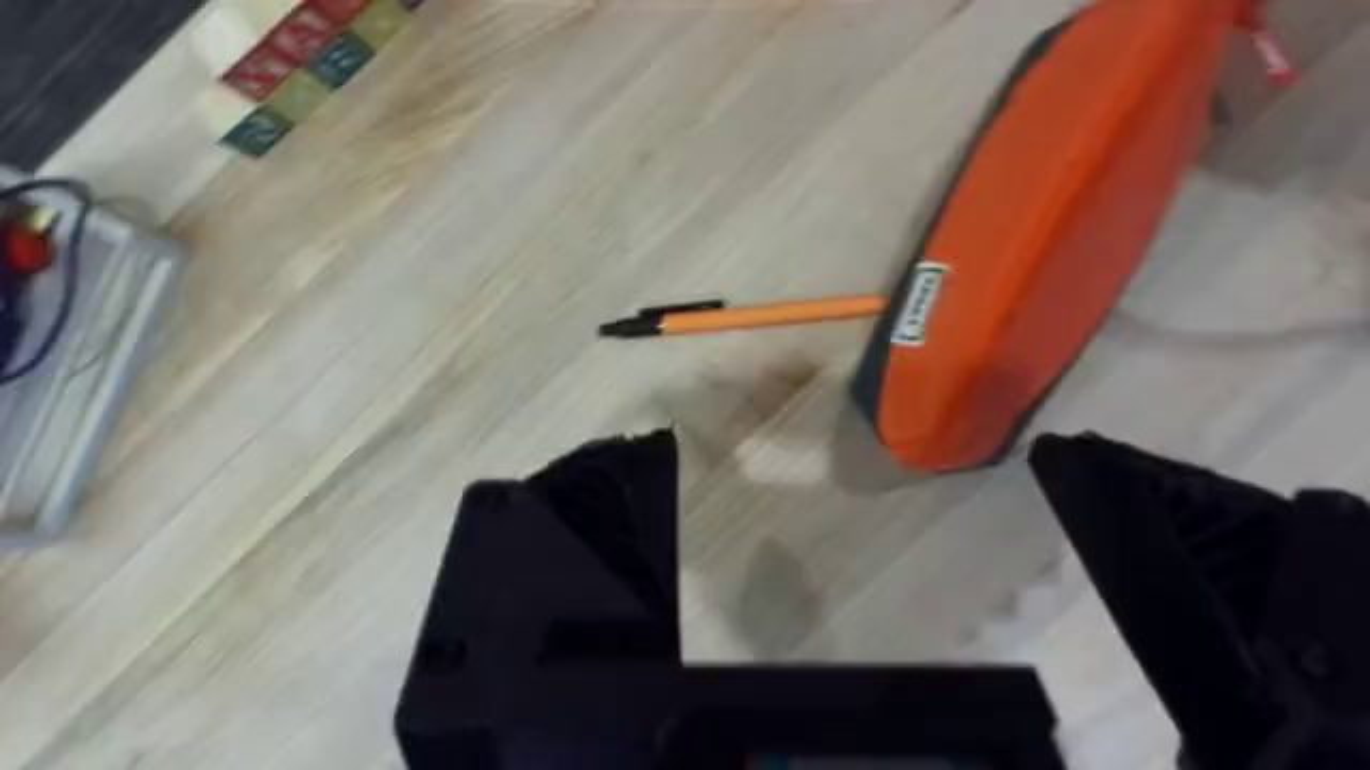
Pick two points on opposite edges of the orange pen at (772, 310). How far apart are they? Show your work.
Actual size ≈ 14.3 cm
Edges: (599, 326), (885, 300)
Size in pixels = √((885 - 599)² + (326 - 300)²) = 287 px
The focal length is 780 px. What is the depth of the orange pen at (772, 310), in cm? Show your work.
Depth = focal length × actual size / size in pixels = 780 × 14.3 / 287 = 38.9 cm
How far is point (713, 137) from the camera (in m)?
0.403
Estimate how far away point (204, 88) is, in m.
0.416
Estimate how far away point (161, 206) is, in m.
0.453
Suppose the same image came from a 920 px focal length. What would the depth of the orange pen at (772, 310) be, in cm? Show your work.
Depth = focal length × actual size / size in pixels = 920 × 14.3 / 287 = 45.8 cm
